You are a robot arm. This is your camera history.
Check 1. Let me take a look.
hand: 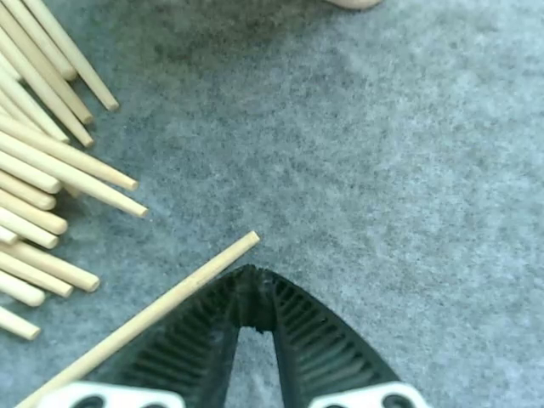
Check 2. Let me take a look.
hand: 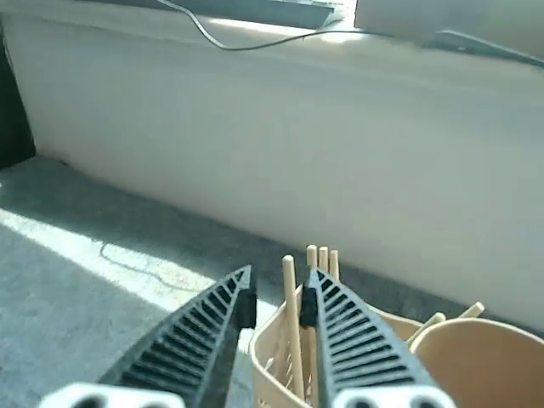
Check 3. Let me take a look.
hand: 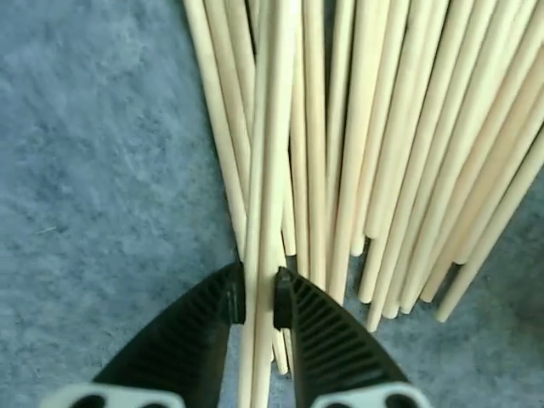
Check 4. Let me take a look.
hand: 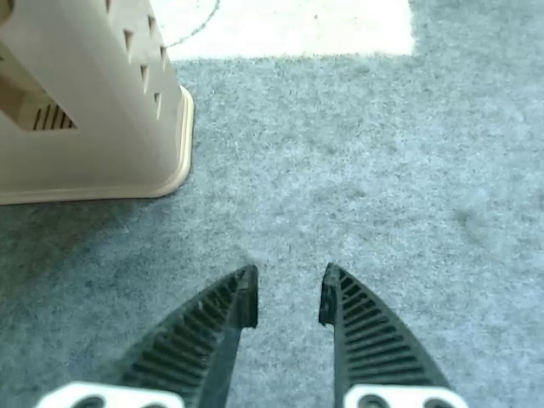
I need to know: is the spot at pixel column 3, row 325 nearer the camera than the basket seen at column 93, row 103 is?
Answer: No.
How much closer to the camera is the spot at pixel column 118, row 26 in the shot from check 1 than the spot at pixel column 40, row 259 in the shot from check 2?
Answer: 31 cm.
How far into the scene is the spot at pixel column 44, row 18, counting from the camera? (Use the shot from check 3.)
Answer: Approximately 11 cm.
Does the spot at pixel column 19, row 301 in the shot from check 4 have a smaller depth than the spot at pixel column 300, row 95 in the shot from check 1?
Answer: No.
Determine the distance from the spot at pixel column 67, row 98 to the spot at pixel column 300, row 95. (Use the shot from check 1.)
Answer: Approximately 9 cm.
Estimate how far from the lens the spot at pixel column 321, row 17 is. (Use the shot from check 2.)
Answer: Approximately 35 cm.
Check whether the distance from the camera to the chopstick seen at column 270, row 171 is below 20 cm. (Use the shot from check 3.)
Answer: Yes.
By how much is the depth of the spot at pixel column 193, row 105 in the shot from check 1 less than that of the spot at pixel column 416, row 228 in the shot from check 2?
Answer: 28 cm.
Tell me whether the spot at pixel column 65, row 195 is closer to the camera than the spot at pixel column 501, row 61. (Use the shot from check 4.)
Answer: Yes.
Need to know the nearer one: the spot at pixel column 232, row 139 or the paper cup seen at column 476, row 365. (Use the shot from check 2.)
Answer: The paper cup seen at column 476, row 365.
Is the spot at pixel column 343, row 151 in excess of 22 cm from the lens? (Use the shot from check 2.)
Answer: Yes.
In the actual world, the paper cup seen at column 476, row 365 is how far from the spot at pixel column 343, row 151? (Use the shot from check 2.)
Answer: Approximately 27 cm.
